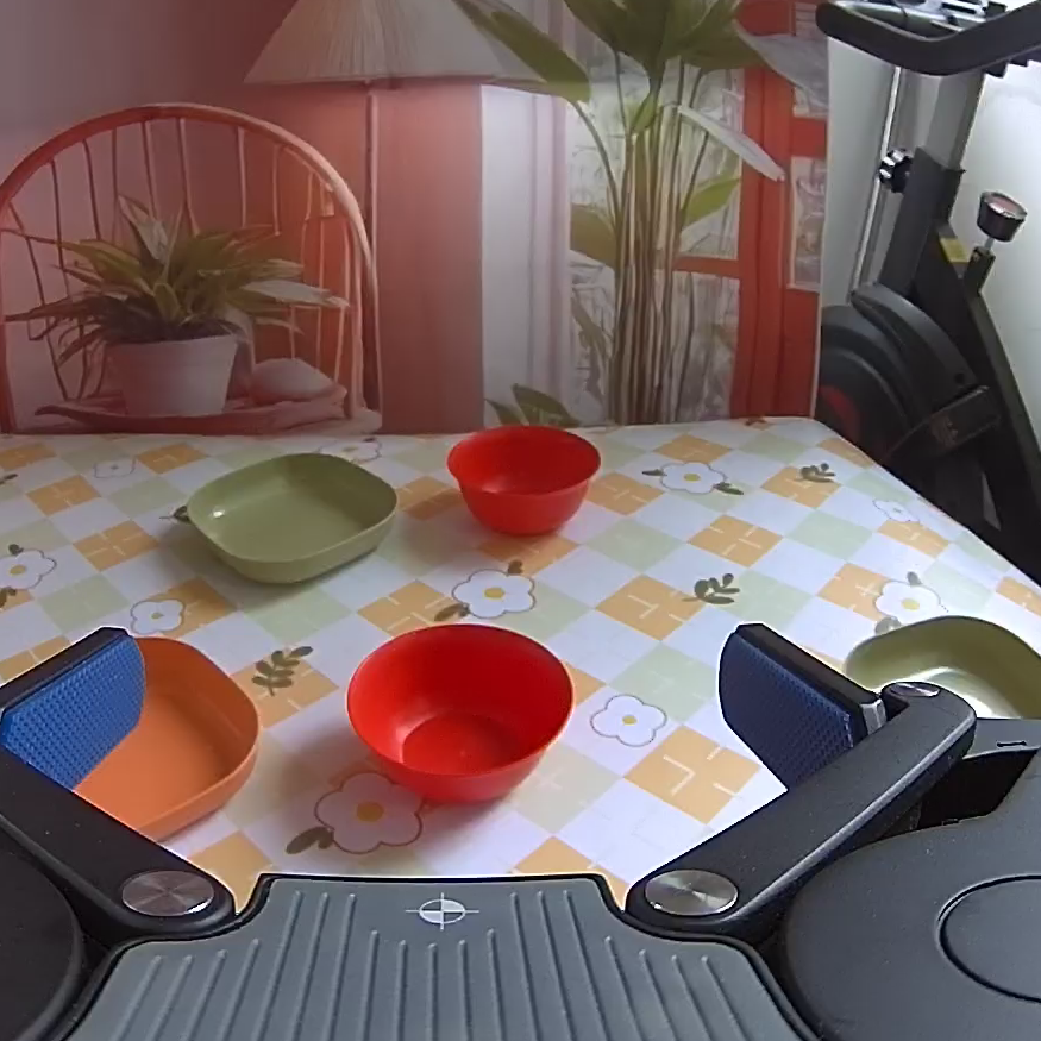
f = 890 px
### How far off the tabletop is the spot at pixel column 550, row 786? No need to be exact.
About 0 cm.

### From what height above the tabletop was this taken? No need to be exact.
About 37 cm.

